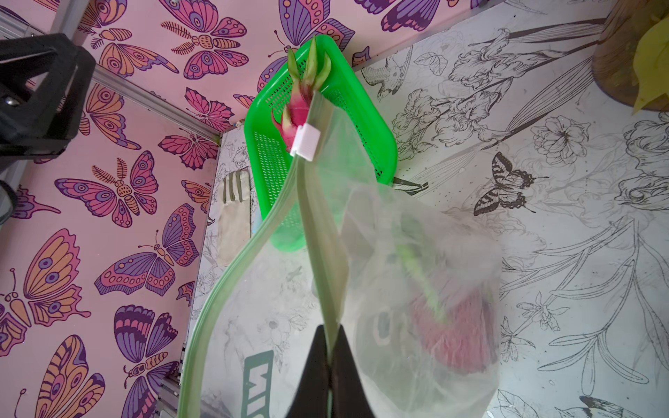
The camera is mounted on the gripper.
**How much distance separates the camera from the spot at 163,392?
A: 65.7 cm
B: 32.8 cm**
A: 65.7 cm

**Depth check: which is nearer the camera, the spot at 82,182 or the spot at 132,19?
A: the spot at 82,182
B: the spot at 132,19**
B: the spot at 132,19

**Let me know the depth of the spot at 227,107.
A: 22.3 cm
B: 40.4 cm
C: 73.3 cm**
C: 73.3 cm

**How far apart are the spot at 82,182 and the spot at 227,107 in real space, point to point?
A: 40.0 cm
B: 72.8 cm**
A: 40.0 cm

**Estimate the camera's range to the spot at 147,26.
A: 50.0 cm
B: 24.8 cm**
A: 50.0 cm

